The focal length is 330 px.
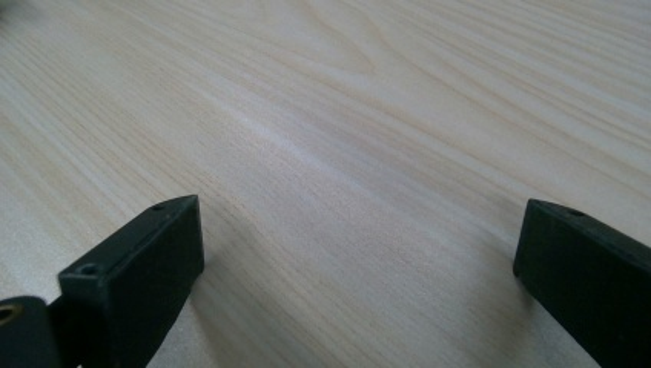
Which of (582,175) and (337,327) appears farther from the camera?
(582,175)

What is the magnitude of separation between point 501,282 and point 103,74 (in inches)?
6.46

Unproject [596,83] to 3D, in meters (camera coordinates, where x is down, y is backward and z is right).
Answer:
(-0.040, -0.131, 0.108)

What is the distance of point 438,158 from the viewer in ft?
0.380

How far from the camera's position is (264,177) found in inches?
4.44

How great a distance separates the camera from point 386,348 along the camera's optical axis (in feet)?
0.290

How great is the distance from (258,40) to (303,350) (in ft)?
0.400

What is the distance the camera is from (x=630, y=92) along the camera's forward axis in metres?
0.129

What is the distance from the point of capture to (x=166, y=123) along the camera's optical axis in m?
0.123

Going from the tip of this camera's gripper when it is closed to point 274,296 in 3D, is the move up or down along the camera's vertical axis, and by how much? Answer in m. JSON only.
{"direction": "down", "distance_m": 0.026}

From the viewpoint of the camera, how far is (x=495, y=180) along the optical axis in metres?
0.112

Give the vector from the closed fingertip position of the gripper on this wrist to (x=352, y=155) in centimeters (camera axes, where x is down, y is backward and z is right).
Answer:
(-1.6, -0.4, 0.1)

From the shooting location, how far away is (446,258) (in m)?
0.100

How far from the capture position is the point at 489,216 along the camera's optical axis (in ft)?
0.347

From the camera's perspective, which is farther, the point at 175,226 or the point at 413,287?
the point at 413,287

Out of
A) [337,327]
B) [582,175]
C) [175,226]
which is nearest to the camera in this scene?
[175,226]

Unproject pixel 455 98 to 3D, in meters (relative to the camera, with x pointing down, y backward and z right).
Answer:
(-0.033, -0.128, 0.050)

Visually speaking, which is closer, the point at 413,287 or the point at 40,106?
the point at 413,287

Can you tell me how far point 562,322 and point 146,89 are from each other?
151mm

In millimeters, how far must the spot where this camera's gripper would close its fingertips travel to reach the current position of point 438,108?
51

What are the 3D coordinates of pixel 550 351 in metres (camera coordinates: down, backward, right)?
(0.045, -0.088, 0.060)

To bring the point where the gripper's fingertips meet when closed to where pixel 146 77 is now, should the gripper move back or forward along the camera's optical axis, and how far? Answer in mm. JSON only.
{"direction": "forward", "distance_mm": 22}

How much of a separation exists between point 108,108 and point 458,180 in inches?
5.18

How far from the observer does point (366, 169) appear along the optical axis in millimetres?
114

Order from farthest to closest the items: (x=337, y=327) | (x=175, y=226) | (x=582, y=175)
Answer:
1. (x=582, y=175)
2. (x=337, y=327)
3. (x=175, y=226)

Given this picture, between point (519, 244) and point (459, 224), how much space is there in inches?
0.90
